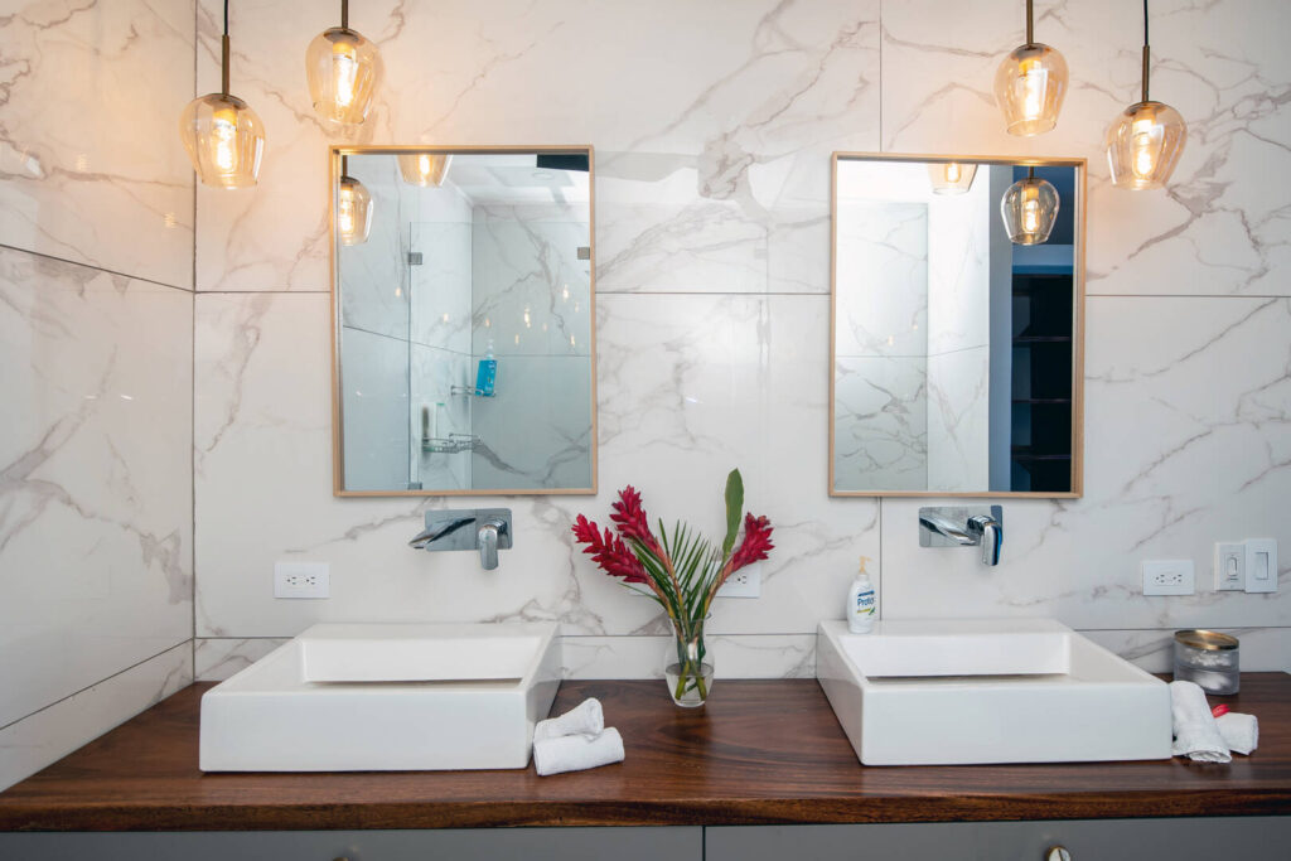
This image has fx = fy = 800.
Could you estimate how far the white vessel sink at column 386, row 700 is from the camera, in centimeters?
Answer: 126.7
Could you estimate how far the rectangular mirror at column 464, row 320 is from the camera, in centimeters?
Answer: 162.2
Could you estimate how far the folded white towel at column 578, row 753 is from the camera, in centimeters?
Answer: 127.2
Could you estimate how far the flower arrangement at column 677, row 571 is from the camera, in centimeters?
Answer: 161.3
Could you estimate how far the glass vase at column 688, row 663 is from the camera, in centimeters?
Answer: 147.8
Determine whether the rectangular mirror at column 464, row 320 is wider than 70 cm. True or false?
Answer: False
